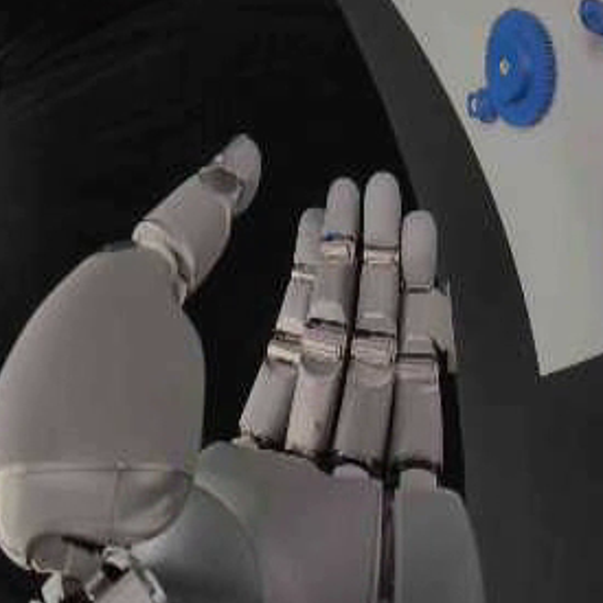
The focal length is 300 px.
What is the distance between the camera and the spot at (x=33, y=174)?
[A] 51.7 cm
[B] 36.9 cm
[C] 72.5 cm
[C]
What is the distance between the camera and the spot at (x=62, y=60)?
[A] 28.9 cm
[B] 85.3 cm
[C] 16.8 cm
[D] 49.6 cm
[B]
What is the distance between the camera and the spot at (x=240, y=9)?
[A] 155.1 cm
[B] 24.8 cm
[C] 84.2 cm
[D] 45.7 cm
[C]
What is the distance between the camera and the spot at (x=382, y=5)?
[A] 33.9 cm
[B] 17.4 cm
[A]
